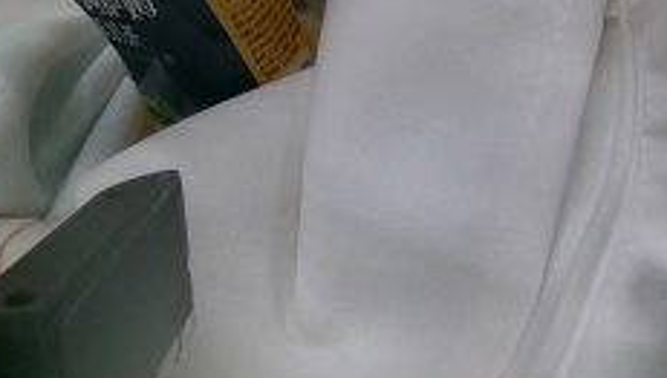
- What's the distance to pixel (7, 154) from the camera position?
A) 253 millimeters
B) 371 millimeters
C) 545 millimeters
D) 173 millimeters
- D)
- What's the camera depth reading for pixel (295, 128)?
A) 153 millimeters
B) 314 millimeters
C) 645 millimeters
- A)
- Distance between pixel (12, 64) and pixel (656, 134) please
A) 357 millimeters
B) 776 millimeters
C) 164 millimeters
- C)
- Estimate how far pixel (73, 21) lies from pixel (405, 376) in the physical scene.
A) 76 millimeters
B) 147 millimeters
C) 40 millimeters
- B)
